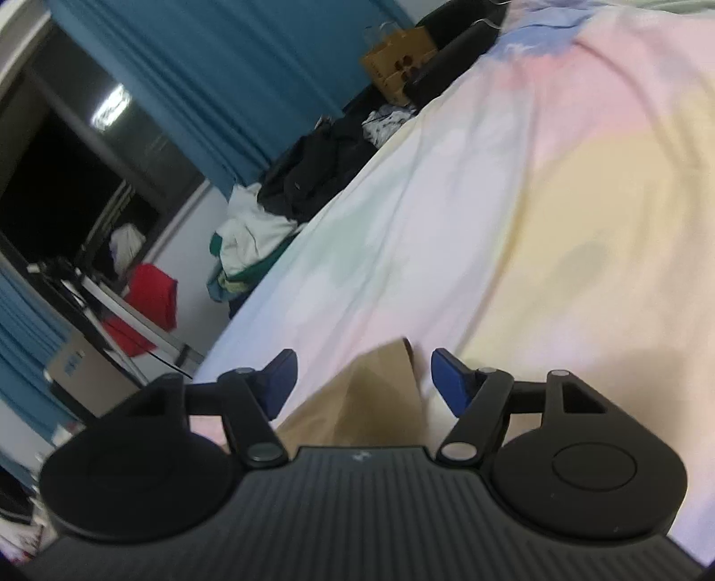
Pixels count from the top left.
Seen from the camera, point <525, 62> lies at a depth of 35.8 cm.
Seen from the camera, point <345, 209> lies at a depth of 41.1 cm.
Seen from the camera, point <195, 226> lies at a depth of 136.9 cm.
